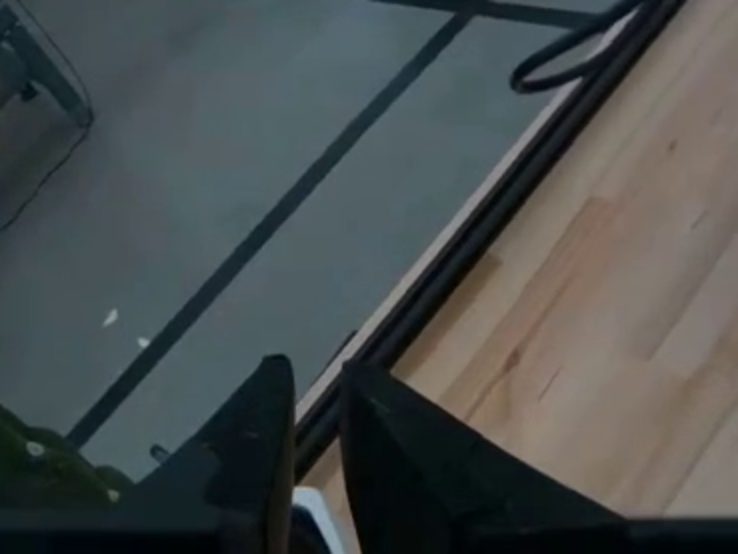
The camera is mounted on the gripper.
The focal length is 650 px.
Q1. From this vantage point, how far off is the point at (347, 243)?
A1. Looks like 5.5 feet.

Q2. Which one is closer to the lens, the point at (215, 379) or the point at (25, 193), in this image?
A2. The point at (215, 379), I think.

Q3. Any idea how far the point at (217, 131) is from the point at (87, 95)?
A3. Best guess: 2.8 feet.

Q4. Now find how far the point at (557, 441) is from the point at (347, 243).
A4. Estimated: 4.3 feet.

Q5. Which has the lower depth value, the point at (217, 131) or the point at (87, 95)?
A5. That would be the point at (217, 131).

